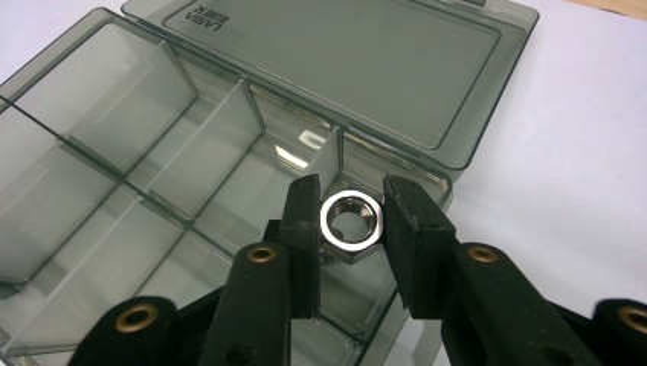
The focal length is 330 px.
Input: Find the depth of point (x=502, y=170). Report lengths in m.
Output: Approximately 0.165 metres
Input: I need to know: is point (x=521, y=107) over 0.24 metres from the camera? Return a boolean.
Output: False
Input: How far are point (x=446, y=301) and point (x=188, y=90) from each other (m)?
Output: Approximately 0.169 metres
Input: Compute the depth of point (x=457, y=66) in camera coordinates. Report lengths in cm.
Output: Approximately 18.4 centimetres
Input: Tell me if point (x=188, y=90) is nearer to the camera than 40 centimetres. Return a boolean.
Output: True
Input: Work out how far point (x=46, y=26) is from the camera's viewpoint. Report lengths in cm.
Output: Approximately 22.9 centimetres
